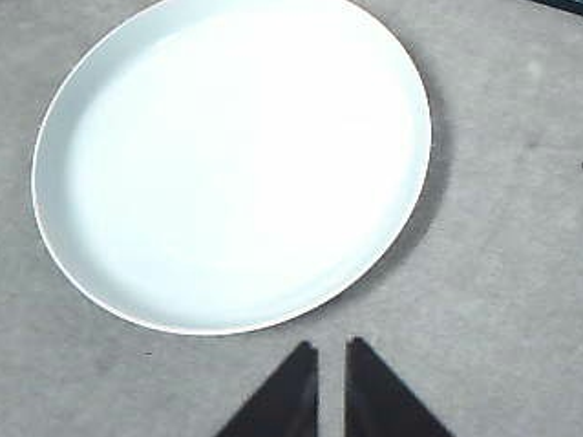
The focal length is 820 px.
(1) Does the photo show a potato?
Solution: No
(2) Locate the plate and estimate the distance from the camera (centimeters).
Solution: (231, 156), 39 cm
